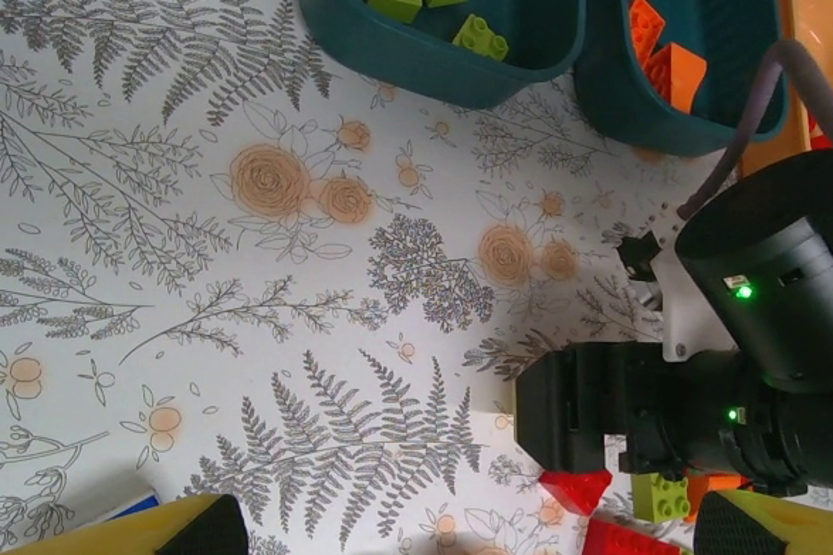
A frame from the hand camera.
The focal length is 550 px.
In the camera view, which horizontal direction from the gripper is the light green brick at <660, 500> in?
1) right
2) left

1) right

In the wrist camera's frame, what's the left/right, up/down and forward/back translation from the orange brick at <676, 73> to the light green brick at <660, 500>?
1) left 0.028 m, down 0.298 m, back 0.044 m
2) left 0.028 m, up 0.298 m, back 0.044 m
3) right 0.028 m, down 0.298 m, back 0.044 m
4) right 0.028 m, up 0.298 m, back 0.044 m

1) left 0.028 m, down 0.298 m, back 0.044 m

